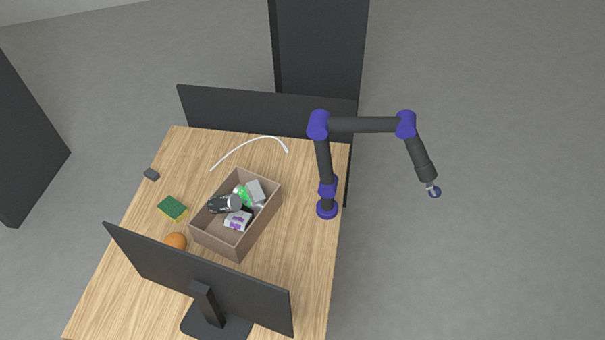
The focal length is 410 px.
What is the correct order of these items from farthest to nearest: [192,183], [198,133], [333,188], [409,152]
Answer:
[198,133] > [192,183] > [333,188] > [409,152]

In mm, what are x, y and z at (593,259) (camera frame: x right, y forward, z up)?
(1561, 2211, -480)

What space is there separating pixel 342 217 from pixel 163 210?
115.3 centimetres

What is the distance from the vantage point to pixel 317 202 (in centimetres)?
157.2

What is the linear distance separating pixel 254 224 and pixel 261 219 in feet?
0.149

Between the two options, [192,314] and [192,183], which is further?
[192,183]

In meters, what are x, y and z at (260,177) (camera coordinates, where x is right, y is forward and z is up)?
(-0.156, 1.547, -0.029)

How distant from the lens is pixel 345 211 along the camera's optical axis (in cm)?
244.0

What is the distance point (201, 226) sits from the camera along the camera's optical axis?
4.946ft

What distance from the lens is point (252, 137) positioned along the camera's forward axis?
1.845m

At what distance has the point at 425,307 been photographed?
2.064 m

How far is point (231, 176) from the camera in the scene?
1.571 m

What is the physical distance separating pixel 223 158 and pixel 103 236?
3.588 ft

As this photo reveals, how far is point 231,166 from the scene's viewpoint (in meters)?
1.737

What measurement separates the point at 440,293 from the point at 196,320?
51.99 inches

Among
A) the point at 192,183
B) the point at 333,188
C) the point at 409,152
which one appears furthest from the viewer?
the point at 192,183

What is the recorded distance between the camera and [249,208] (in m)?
1.563

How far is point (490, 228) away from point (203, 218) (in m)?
1.671

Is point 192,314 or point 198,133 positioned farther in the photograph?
point 198,133

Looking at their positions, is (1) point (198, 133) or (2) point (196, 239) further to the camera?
(1) point (198, 133)

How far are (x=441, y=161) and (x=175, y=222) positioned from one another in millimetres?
1798

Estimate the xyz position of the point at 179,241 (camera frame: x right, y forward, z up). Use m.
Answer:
(-0.428, 1.438, -0.251)

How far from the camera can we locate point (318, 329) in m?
1.300
